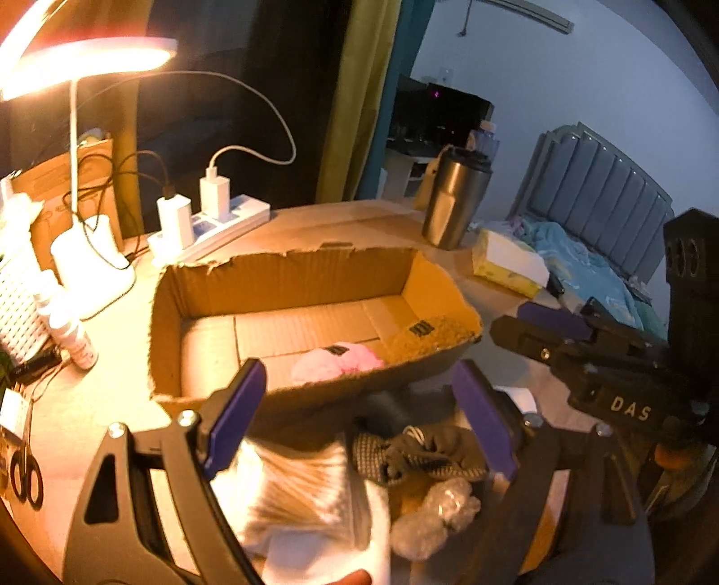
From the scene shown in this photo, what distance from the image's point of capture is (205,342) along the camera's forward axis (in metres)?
0.221

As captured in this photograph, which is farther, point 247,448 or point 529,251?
point 529,251

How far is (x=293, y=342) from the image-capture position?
0.249 metres

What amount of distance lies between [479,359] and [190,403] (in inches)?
10.96

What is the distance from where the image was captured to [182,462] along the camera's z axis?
0.163 ft

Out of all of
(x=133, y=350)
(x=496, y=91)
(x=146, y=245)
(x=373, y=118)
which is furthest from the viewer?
(x=496, y=91)

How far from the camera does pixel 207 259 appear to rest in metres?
0.318

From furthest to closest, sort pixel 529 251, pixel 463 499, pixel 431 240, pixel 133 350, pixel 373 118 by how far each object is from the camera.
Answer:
pixel 373 118, pixel 431 240, pixel 529 251, pixel 133 350, pixel 463 499

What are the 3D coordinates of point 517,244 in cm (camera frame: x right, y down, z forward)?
(25.8, -7.3, 38.3)

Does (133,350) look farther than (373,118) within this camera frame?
No

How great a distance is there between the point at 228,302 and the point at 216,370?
6.8 centimetres

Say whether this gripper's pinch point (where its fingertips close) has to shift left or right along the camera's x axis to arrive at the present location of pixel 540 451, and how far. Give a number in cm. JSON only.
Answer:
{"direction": "right", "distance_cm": 5.1}

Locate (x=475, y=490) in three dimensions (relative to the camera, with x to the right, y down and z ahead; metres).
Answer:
(0.097, 0.163, 0.165)

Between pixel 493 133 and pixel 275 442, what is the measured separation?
1.883 feet

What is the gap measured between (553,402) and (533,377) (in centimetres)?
4.2

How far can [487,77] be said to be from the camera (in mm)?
1355

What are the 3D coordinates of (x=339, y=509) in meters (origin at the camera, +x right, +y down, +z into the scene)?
(-0.010, 0.129, 0.124)

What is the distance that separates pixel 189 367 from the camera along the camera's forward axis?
7.81 inches

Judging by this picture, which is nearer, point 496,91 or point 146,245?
point 146,245

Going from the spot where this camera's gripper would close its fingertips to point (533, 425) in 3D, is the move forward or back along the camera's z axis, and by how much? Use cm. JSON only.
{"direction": "back", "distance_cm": 6.7}

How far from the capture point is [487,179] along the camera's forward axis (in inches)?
14.40

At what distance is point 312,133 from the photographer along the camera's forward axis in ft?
2.806

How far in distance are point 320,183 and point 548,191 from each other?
1.739 metres

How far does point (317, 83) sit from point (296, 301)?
86.1 cm

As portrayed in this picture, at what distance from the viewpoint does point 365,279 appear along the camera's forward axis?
294 mm

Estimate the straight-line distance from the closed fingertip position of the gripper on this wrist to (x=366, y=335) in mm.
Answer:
144

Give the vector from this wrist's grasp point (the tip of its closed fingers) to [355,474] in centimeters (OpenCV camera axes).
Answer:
(-0.1, 9.3, 2.9)
